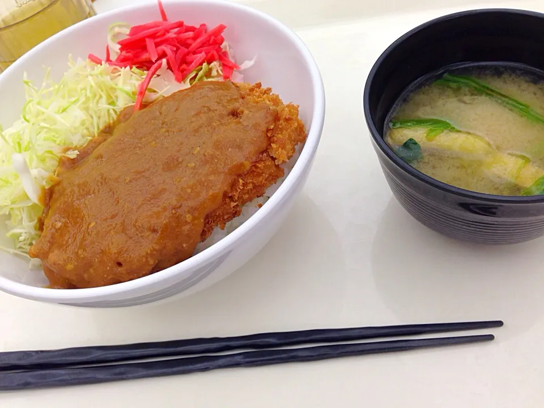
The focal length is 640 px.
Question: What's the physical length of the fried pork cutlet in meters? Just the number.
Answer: 0.130

